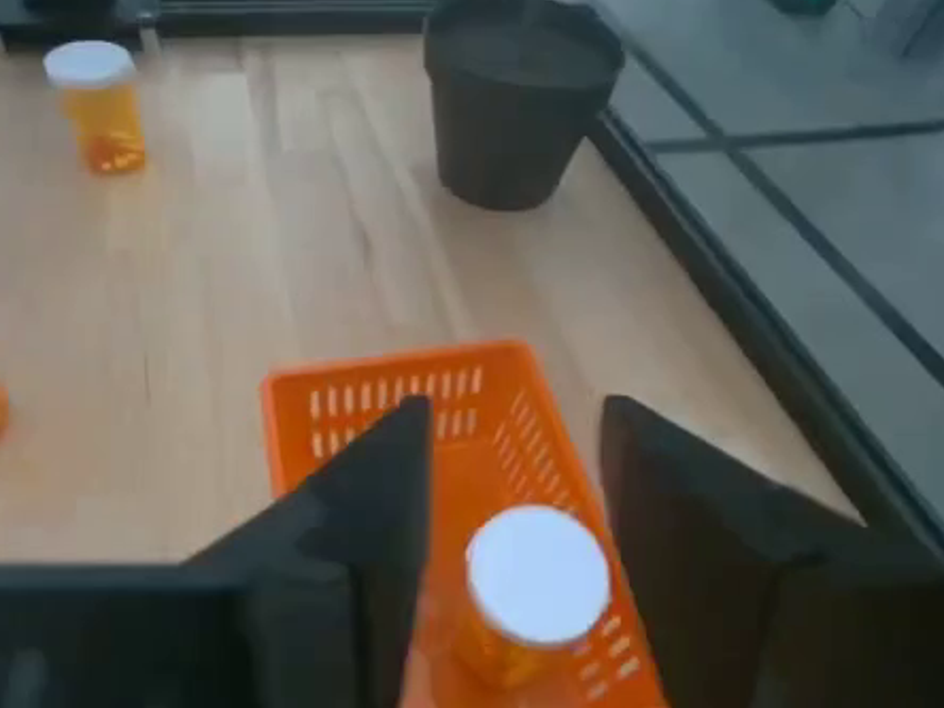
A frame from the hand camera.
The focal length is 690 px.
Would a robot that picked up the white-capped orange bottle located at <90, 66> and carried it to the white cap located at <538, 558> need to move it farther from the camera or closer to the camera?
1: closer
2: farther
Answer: 1: closer
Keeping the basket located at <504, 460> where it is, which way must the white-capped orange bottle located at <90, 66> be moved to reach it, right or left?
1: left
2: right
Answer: 2: right
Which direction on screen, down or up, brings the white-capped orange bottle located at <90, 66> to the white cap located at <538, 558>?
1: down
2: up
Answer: 1: down
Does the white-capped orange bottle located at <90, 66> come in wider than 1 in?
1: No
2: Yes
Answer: 2: Yes
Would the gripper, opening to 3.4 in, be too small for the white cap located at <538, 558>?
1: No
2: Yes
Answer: 1: No
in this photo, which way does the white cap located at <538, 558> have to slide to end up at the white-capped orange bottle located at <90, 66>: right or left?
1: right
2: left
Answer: 2: left
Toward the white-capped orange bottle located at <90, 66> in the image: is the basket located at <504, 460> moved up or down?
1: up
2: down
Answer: 1: up
